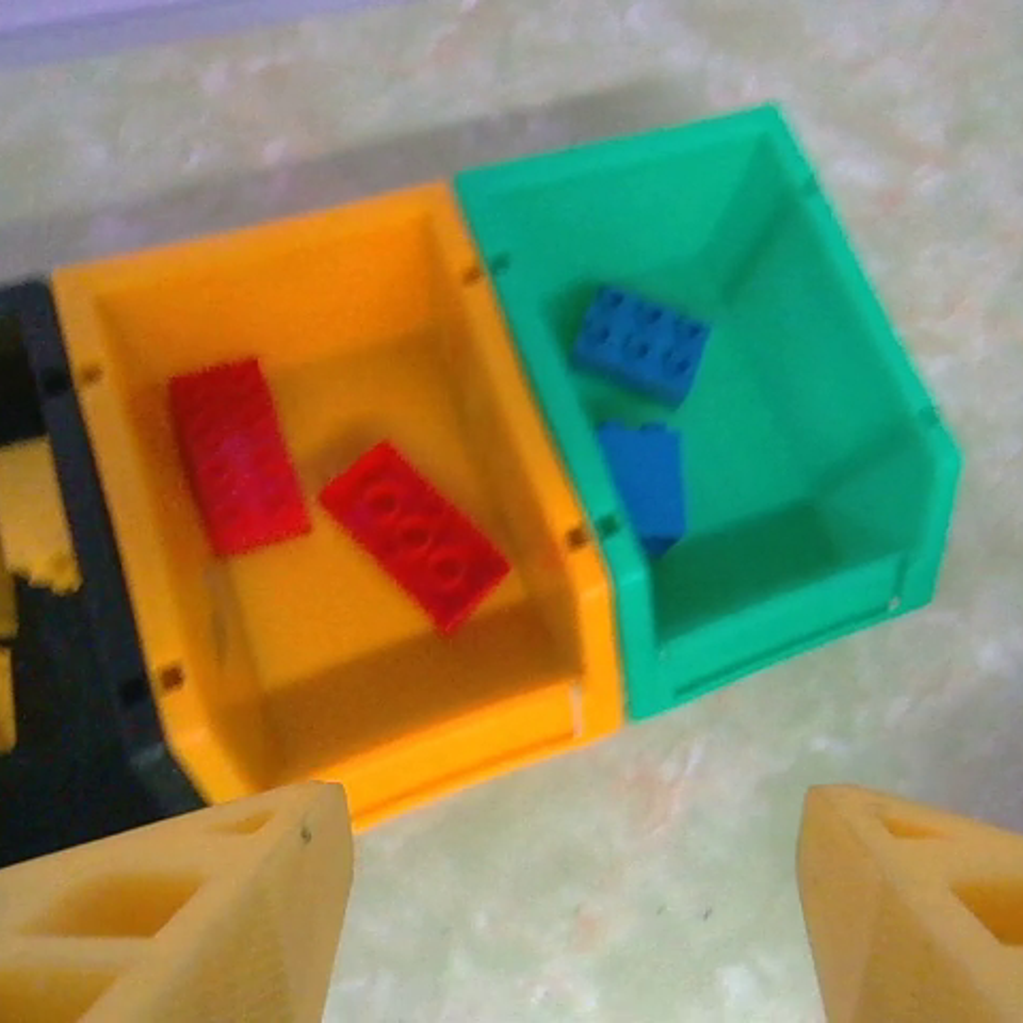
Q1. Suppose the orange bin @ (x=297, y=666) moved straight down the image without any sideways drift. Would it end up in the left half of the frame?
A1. yes

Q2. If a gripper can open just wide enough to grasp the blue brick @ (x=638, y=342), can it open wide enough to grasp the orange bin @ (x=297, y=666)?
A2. no

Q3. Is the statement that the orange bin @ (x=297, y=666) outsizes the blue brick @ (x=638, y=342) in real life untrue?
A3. no

